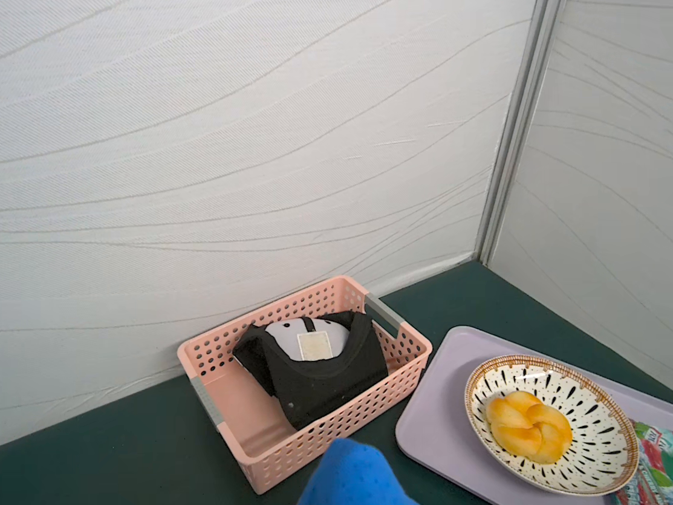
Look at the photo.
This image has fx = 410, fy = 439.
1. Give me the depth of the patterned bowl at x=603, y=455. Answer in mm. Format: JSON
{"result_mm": 500}
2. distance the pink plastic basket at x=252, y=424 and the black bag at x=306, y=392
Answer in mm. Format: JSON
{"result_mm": 86}
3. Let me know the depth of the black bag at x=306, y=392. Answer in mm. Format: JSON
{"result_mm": 529}
